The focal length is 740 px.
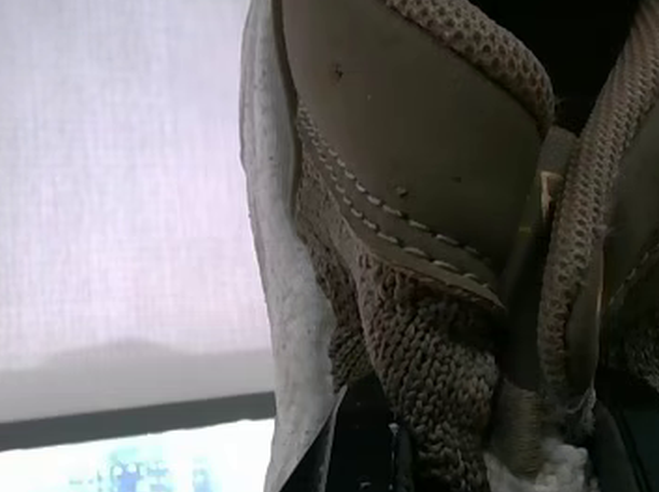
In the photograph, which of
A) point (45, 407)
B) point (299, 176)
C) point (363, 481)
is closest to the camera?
point (363, 481)

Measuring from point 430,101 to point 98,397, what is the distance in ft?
2.831

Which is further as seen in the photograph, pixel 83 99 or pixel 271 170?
pixel 83 99

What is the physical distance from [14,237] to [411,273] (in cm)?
89.9

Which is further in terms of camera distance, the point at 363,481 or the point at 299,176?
the point at 299,176

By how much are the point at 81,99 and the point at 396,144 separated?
93.0cm

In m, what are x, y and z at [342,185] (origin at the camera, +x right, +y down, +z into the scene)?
(0.002, -0.006, 0.076)

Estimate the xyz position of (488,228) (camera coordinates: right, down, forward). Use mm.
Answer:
(15, -2, 69)

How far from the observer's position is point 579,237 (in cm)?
6.6

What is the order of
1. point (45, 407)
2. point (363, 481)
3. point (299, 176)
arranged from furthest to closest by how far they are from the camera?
point (45, 407) → point (299, 176) → point (363, 481)

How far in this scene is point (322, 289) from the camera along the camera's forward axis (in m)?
0.101

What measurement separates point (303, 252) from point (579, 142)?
0.046m

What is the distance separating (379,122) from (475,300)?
2.0 centimetres

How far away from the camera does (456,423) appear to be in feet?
0.231

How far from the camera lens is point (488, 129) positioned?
0.067 metres

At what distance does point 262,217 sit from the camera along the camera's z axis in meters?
0.115

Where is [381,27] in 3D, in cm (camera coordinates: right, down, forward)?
(0.5, -2.1, 7.2)

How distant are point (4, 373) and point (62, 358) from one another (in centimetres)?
6.4

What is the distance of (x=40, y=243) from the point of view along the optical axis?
2.932 feet

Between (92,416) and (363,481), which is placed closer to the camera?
(363,481)

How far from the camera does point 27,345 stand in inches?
34.24

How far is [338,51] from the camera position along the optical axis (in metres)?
0.076

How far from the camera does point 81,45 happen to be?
952 mm
